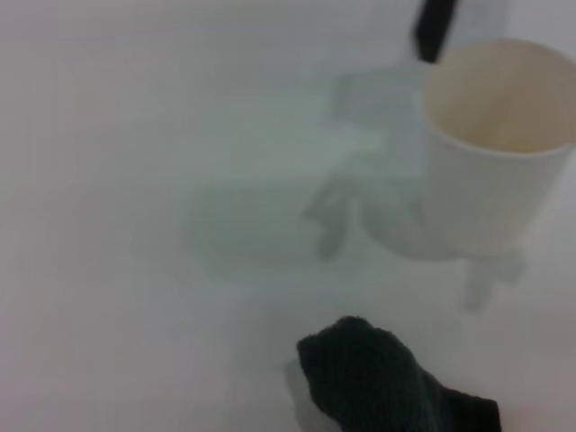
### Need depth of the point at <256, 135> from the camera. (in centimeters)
The camera is 33 centimeters from the point at <256, 135>.

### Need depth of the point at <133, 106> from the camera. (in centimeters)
The camera is 36 centimeters from the point at <133, 106>.

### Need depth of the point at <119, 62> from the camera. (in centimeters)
The camera is 39 centimeters from the point at <119, 62>.

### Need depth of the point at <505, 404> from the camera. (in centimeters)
The camera is 23 centimeters from the point at <505, 404>.

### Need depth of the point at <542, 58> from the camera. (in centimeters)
The camera is 23 centimeters from the point at <542, 58>.

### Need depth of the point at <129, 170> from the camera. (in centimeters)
The camera is 33 centimeters from the point at <129, 170>.

